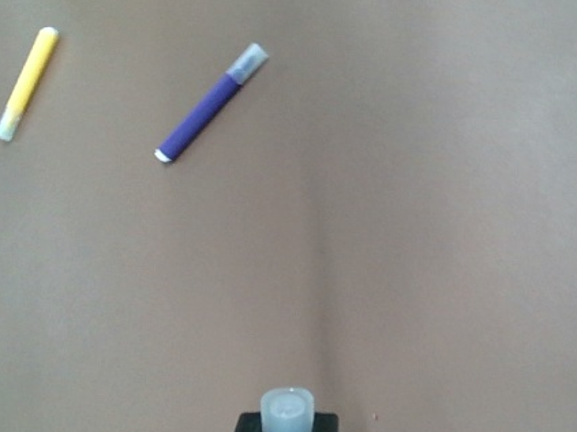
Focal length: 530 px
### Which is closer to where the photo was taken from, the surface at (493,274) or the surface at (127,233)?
the surface at (493,274)

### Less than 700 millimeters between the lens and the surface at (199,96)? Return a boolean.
true

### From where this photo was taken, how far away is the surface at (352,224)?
388 millimeters

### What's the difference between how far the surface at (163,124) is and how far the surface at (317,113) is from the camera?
74 millimeters

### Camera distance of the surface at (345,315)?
371 millimeters

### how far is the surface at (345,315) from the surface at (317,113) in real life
164 millimeters

